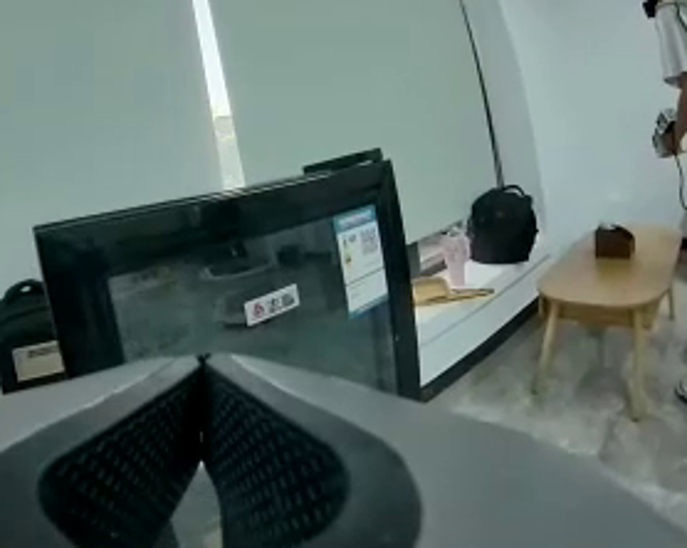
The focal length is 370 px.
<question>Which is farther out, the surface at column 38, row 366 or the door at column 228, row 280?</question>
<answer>The surface at column 38, row 366</answer>
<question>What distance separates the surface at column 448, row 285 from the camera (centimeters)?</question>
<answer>About 180.3 cm</answer>
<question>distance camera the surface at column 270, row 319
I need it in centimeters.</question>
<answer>About 34.4 cm</answer>
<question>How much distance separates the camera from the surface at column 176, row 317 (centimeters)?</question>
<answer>About 28.0 cm</answer>
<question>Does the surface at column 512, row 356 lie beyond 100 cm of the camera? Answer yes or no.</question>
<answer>Yes</answer>
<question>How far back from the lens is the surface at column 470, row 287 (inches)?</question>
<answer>About 70.7 in</answer>
